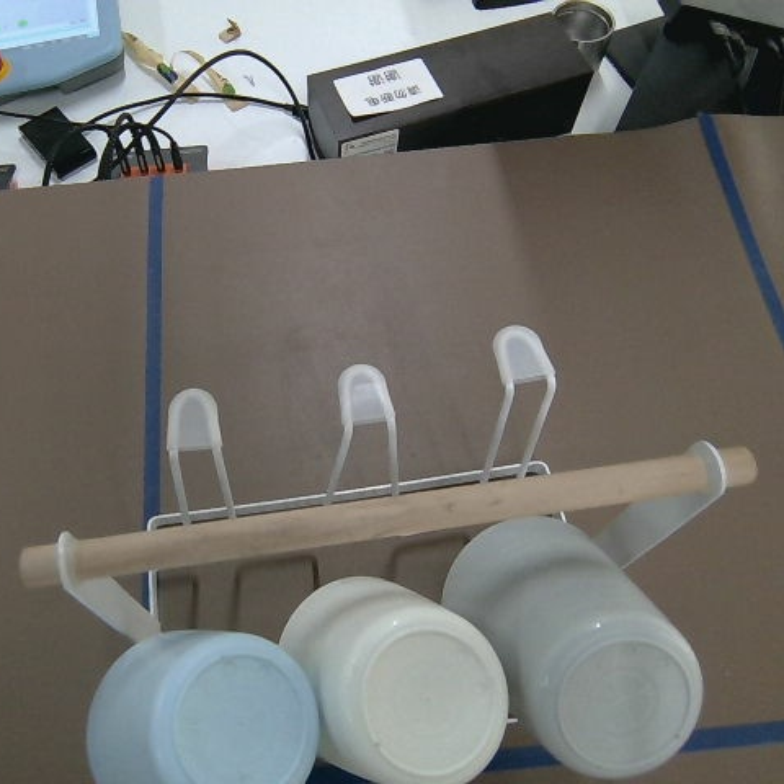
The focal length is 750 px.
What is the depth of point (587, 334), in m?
0.478
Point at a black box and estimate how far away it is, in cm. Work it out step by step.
Location: (512, 80)
Edge pixels: (316, 135), (588, 65)
Span in the image = √((588 - 316)² + (135 - 65)²) = 281 px
True span ≈ 23.3 cm
Depth = focal length · true span / span in the image = 750 · 23.3 / 281 = 62.2 cm
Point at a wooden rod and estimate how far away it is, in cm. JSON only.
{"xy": [570, 490], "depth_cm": 25.5}
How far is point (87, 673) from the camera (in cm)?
40.1
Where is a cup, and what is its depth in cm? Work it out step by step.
Location: (603, 673)
Edge pixels: (472, 540), (672, 753)
Span in the image = √((672 - 472)² + (753 - 540)²) = 292 px
True span ≈ 10.1 cm
Depth = focal length · true span / span in the image = 750 · 10.1 / 292 = 25.9 cm
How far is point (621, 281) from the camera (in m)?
0.494
